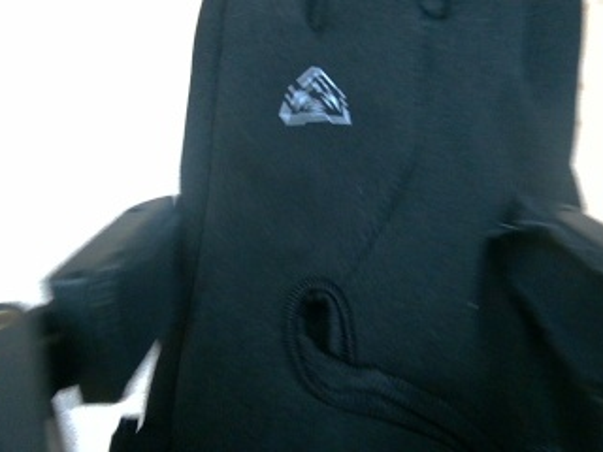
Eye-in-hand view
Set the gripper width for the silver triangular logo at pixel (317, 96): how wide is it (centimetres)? About 1.8 cm.
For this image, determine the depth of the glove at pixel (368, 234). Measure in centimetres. About 11.9 cm.
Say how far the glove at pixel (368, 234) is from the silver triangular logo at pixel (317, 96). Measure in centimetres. About 4.6 cm.
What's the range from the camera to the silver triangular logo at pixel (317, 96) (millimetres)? About 127 mm.
